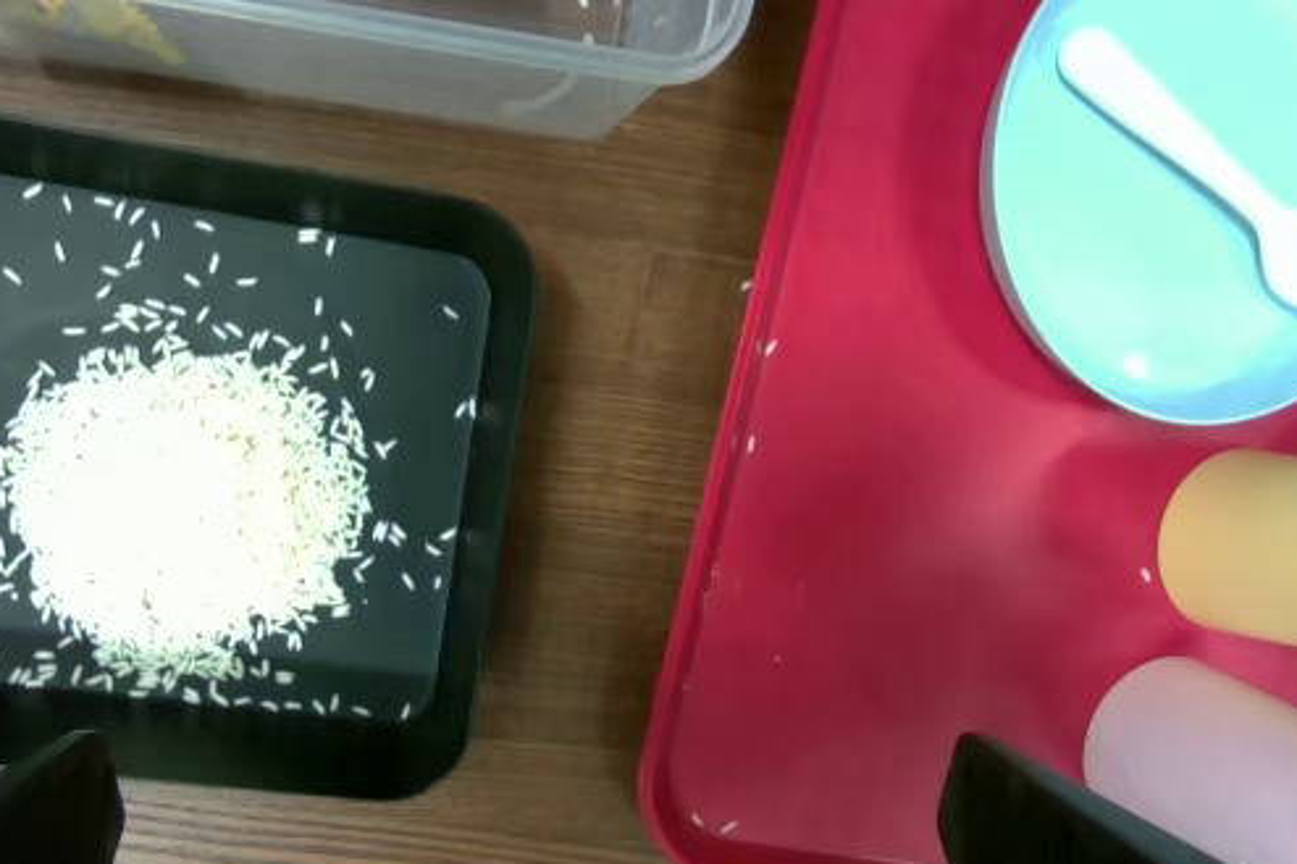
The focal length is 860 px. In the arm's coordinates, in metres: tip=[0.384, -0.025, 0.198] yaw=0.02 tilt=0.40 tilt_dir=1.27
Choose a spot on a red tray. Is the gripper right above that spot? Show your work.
Red tray: pixel (922, 602)
Where the gripper would land: (456, 524)
Error right in the picture ~ 0.179 m
Error up in the picture ~ -0.034 m
Picture right, in the arm's axes = (cos(yaw), sin(yaw)) = (cos(0.02), sin(0.02)) = (1.000, 0.020)
Picture up, in the arm's axes = (-sin(yaw), cos(yaw)) = (-0.020, 1.000)
Move = error right * picture right + error up * picture up = 0.179 * (1.000, 0.020) + (-0.034) * (-0.020, 1.000) = (0.180, -0.030) m
Goal = tip + move = (0.384, -0.025) + (0.180, -0.030) = (0.564, -0.055) m
Length of the move = sqrt(0.180**2 + (-0.030)**2) = 0.182 m
Lined up (within 0.02 m)? 0.182 >= 0.02, so no
